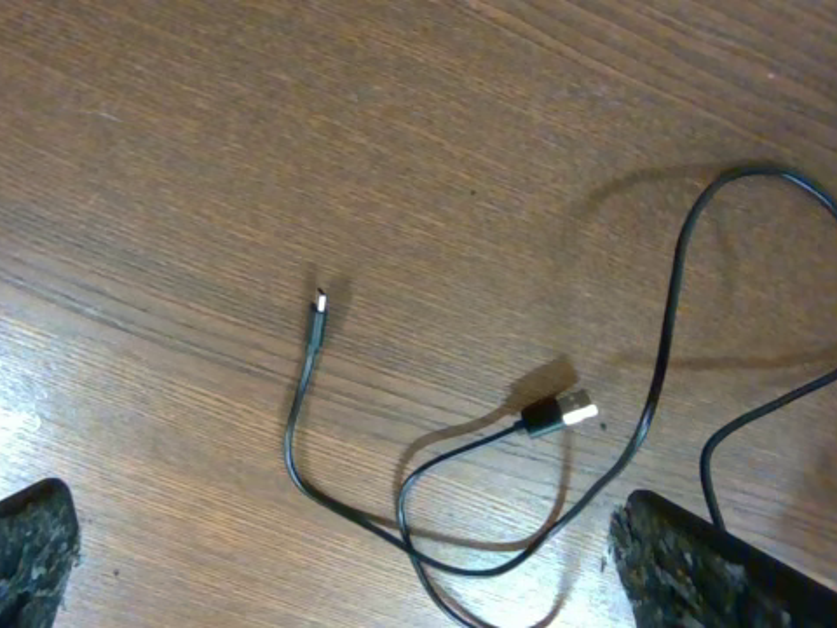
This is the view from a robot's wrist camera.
**Question:** Quick one: fingertip distance to the small plug @ (560, 410), in cm?
**Answer:** About 17.2 centimeters

